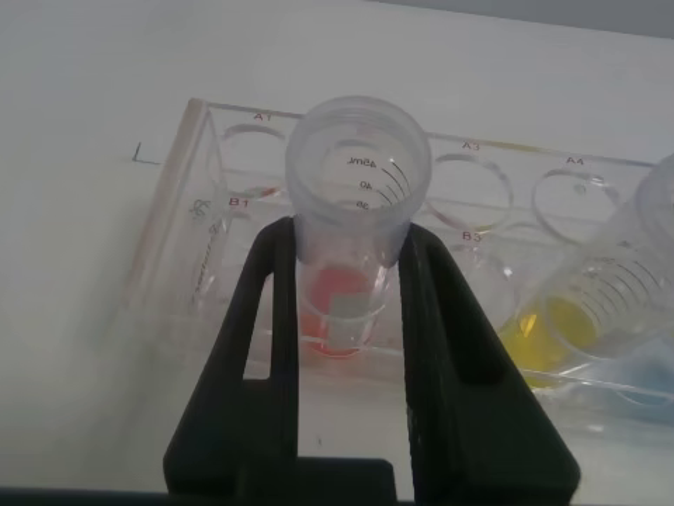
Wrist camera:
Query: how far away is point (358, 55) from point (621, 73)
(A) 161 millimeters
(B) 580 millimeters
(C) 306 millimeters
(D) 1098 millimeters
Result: (A)
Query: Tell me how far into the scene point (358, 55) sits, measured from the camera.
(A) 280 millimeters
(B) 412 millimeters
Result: (A)
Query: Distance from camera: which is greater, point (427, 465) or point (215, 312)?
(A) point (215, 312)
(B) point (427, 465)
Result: (A)
